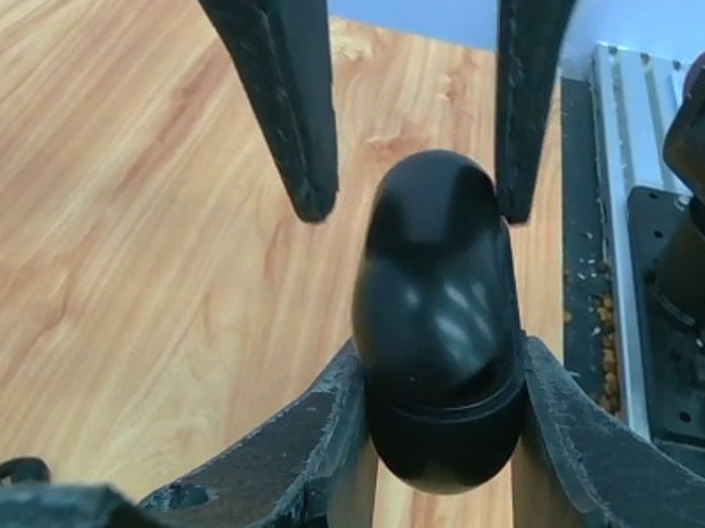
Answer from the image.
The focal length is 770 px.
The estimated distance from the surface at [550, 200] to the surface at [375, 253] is 15.6 inches.
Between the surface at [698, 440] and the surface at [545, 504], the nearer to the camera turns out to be the surface at [545, 504].
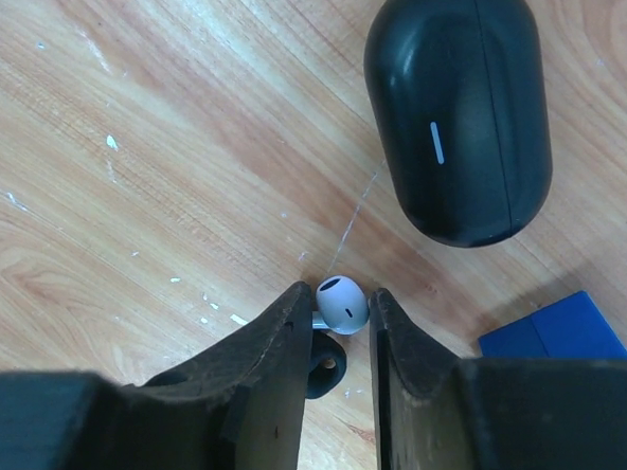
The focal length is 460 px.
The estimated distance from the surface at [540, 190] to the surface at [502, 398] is 3.5 inches.
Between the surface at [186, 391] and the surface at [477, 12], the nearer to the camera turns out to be the surface at [186, 391].
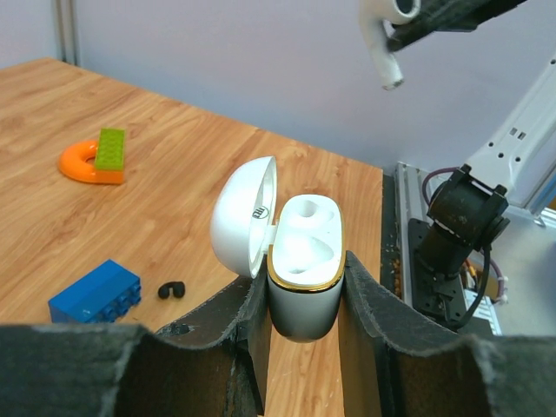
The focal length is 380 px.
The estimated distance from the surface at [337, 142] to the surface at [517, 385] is 30.8 inches.
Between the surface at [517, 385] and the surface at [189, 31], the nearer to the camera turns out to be the surface at [517, 385].
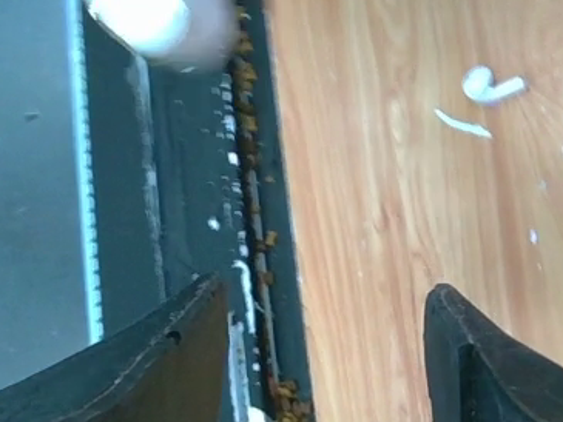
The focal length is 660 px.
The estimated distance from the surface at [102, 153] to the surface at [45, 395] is 15.8 inches.
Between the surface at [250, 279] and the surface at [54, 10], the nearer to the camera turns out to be the surface at [250, 279].
